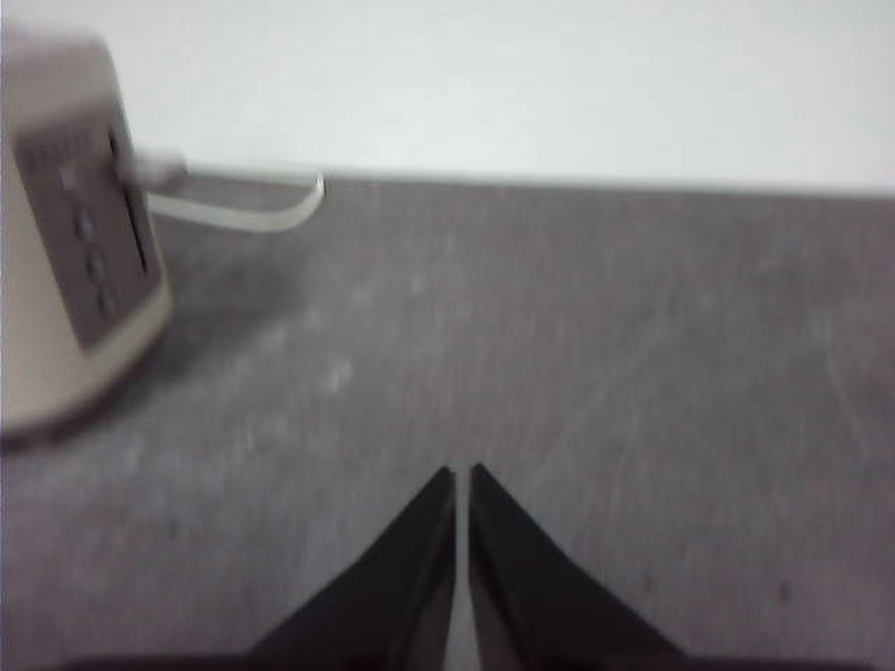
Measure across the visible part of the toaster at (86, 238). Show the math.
Physical size ≈ 17.9 cm
Edge pixels: (86, 35), (86, 407)
Apparent size = 407 − 35 = 372 px
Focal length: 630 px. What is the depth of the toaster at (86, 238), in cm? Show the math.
Depth = focal length × physical size / apparent size = 630 × 17.9 / 372 = 30.3 cm
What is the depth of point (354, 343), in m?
0.41
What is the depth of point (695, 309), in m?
0.45
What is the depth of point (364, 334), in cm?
41.4
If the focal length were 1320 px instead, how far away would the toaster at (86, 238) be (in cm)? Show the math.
Depth = focal length × physical size / apparent size = 1320 × 17.9 / 372 = 63.5 cm
